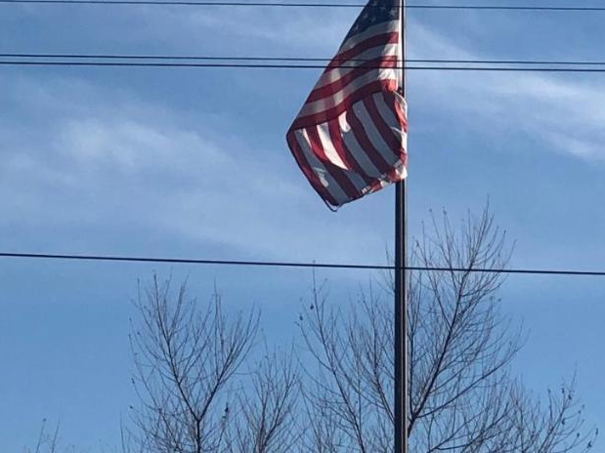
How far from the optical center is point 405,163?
13982 millimetres

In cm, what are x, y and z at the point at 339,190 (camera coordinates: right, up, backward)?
(28, 27, -1389)

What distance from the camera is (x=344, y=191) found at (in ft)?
45.6

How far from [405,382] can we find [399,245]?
3.50 ft

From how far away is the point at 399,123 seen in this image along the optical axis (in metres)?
14.0

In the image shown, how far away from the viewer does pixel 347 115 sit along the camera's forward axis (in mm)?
14035

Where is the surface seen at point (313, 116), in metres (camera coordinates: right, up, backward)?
(0.08, 0.84, -13.96)

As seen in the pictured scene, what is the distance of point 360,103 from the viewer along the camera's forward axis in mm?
14037

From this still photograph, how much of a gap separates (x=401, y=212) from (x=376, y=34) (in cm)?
140

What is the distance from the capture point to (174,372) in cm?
2189

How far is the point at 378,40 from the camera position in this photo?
1425cm

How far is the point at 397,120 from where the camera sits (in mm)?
13977

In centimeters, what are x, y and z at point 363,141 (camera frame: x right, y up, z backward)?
(46, 65, -1395)

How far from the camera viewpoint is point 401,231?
1419 centimetres
